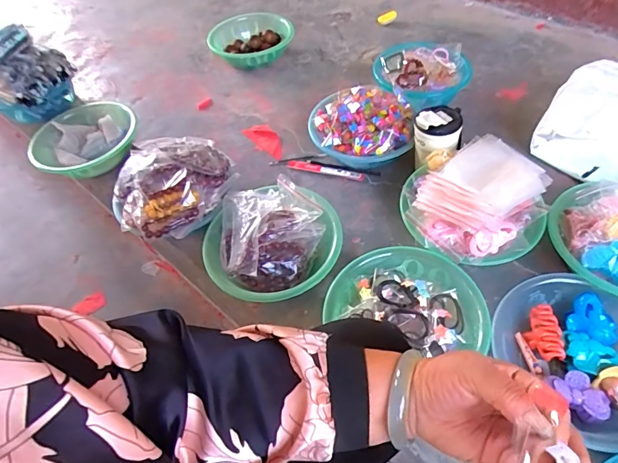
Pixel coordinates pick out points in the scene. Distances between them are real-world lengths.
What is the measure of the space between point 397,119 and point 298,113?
31.0 cm

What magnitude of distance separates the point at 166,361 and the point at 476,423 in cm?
23.0

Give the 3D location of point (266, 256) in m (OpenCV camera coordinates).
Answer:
(-0.072, 0.043, 0.719)

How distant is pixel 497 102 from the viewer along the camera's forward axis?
1019 millimetres

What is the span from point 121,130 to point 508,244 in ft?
2.96

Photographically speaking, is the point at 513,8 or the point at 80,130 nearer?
the point at 80,130

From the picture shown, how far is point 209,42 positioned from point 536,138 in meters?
0.92

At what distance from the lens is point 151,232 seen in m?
0.77

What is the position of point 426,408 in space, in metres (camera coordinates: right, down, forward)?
(0.087, 0.131, 0.304)

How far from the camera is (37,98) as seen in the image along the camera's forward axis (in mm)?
1151

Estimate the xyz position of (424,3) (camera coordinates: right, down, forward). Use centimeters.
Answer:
(37.7, -74.4, 134.5)

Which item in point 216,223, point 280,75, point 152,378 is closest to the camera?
point 152,378

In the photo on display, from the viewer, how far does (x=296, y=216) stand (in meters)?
0.78

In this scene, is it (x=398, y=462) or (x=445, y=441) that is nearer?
(x=445, y=441)

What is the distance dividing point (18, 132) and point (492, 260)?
5.493 feet

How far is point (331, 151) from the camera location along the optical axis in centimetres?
85.7

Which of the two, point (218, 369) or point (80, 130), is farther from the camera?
point (80, 130)

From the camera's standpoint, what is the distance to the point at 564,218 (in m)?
0.69

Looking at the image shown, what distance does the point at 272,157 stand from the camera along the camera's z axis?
3.172ft

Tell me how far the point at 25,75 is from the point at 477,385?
1.30 m

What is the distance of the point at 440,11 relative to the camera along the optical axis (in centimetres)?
128.2

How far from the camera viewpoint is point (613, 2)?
1.07m

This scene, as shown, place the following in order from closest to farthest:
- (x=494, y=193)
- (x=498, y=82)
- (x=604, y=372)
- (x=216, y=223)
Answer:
(x=604, y=372) < (x=494, y=193) < (x=216, y=223) < (x=498, y=82)
